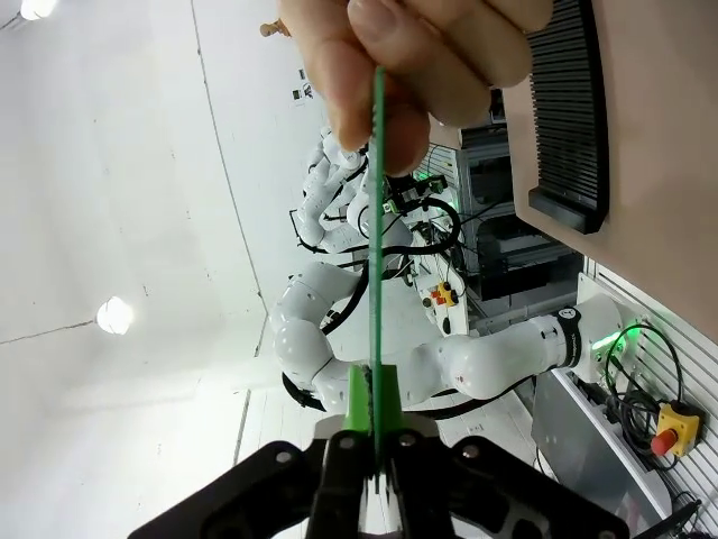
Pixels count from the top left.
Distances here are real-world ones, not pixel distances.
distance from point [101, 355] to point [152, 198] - 97 in
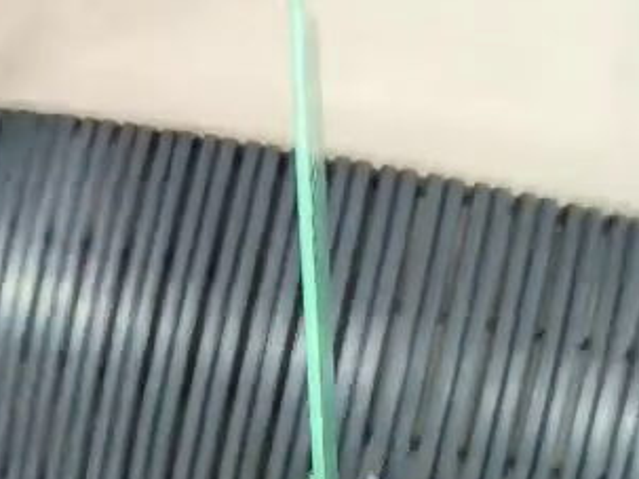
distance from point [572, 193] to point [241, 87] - 5 in
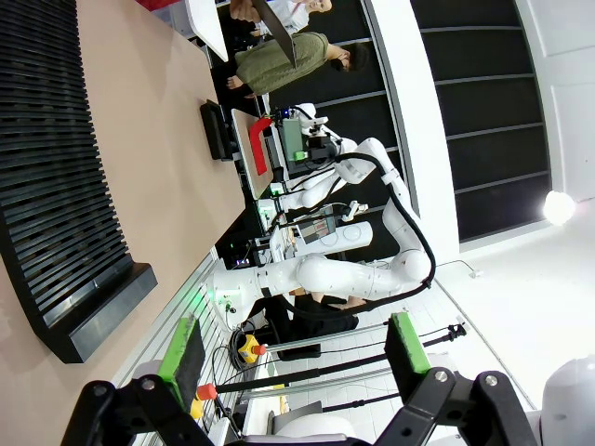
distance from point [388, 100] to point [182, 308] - 185 in
